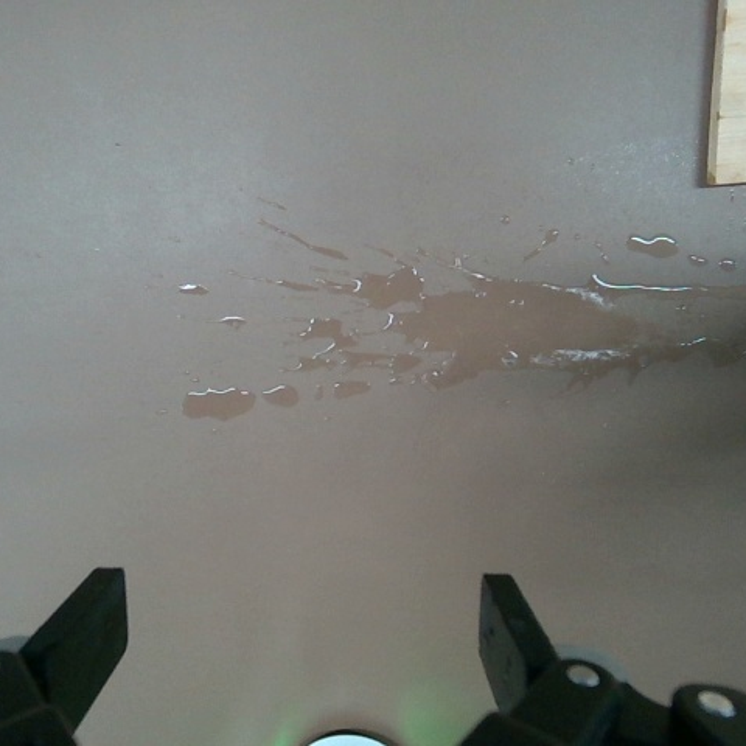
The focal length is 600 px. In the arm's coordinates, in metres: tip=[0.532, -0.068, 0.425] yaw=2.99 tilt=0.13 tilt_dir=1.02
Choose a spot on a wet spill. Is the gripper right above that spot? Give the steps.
Wet spill: at (462, 327)
Where the gripper would land: (353, 352)
Error right in the image ≈ 0.104 m
Error up in the image ≈ 0.024 m
Image right, in the arm's axes = (cos(yaw), sin(yaw)) = (cos(2.99), sin(2.99)) = (-0.989, 0.151)
Image up, in the arm's axes = (-sin(yaw), cos(yaw)) = (-0.151, -0.989)
Move = error right × image right + error up × image up = 0.104 × (-0.989, 0.151) + 0.024 × (-0.151, -0.989) = (-0.106, -0.008) m
Target = tip + move = (0.532, -0.068) + (-0.106, -0.008) = (0.426, -0.076) m
Length of the move = √((-0.106)² + (-0.008)²) = 0.106 m
Lined up (within 0.02 m)? 0.106 ≥ 0.02, so no
